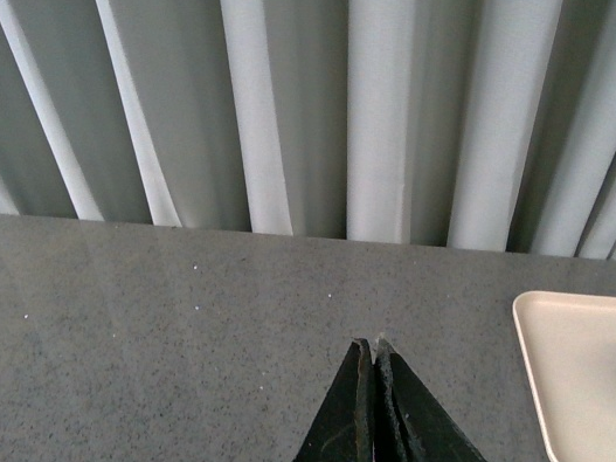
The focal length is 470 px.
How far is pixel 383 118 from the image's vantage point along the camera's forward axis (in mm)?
504

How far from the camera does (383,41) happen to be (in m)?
0.458

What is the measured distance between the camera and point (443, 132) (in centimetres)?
53.6

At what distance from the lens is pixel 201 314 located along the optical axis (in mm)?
492

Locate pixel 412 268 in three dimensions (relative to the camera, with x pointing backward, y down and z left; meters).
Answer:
(-0.554, 0.045, -0.125)

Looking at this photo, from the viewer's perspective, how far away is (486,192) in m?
0.535

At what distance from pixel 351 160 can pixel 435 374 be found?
0.267 metres

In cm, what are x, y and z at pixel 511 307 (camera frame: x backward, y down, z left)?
(-48.7, 8.1, -21.8)

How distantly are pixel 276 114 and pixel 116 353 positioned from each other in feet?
0.961

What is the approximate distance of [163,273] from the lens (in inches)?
22.04

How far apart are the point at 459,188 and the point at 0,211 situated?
64.9 centimetres

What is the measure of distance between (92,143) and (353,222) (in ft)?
1.138

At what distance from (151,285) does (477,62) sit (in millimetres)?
427

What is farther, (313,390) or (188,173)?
(188,173)

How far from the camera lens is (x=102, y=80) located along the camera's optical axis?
0.570 meters

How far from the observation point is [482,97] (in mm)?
483

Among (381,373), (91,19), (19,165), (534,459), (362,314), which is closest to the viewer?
(381,373)

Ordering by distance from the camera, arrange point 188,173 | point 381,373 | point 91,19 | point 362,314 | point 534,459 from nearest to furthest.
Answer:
point 381,373 < point 534,459 < point 362,314 < point 91,19 < point 188,173

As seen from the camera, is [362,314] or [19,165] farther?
[19,165]

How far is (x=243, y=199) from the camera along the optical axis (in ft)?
2.122

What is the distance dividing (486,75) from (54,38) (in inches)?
18.25

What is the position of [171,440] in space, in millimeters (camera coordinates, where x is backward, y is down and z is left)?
(-358, 163, 107)

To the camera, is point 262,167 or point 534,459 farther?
point 262,167
